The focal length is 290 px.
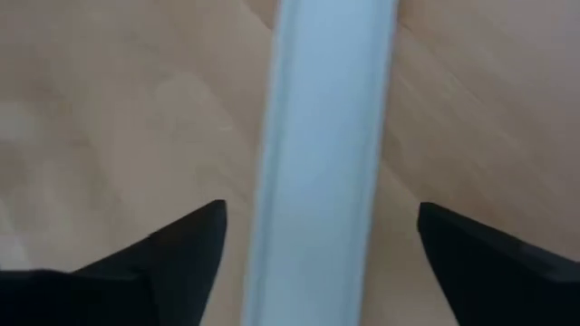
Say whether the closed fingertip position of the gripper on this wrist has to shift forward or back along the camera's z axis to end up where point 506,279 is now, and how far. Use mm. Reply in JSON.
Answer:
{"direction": "back", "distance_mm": 43}

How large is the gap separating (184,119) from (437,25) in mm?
134

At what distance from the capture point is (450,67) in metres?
0.12

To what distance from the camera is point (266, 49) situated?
15.1 cm

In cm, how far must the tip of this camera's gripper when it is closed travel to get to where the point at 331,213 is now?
2.9

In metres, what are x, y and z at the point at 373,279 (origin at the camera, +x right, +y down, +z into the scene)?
(0.037, 0.051, 0.129)

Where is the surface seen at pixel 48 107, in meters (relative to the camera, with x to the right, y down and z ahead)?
(-0.170, -0.040, 0.205)

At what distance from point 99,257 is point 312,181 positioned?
0.15 m

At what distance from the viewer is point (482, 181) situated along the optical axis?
0.384 ft

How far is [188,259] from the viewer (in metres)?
0.07

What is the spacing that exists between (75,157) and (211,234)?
16.1 cm

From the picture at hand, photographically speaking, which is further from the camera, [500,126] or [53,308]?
[500,126]

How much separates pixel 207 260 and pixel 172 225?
1.5 cm

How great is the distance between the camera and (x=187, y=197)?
0.535ft

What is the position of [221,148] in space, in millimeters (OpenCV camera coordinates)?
(-37, -9, 157)

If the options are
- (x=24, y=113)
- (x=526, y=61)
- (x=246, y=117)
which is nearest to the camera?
(x=526, y=61)

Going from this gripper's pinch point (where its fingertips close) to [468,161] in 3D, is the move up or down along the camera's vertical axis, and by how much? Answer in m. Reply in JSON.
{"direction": "up", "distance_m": 0.020}

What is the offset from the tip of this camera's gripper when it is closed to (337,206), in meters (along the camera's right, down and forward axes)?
(0.011, 0.001, 0.026)

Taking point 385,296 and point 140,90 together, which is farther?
point 140,90

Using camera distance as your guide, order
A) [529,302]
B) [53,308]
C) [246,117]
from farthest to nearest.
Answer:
[246,117] > [529,302] > [53,308]

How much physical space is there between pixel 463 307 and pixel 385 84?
0.297 feet

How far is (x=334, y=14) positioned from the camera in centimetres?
14.0

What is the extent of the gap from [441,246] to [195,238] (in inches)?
2.85

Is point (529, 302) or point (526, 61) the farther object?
point (526, 61)

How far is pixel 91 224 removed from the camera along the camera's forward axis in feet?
0.61

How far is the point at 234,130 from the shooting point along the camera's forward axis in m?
0.15

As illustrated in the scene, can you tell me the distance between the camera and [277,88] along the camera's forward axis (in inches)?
5.82
